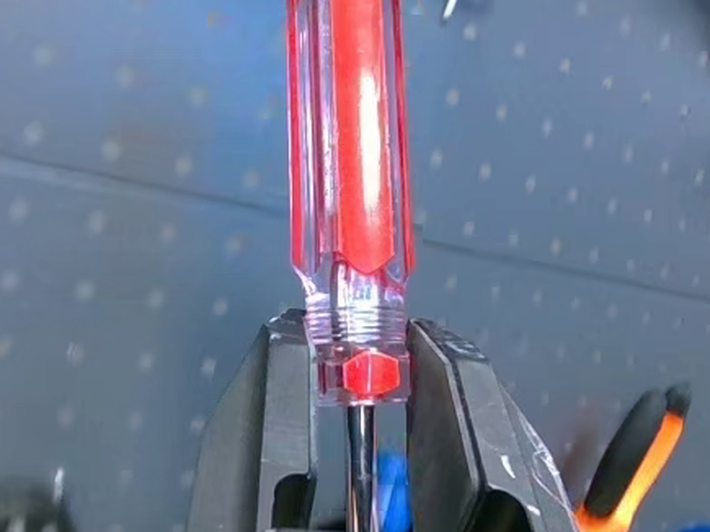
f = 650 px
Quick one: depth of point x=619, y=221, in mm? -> 312 millimetres
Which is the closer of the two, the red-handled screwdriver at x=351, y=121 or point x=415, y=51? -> the red-handled screwdriver at x=351, y=121
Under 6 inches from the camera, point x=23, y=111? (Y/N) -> N
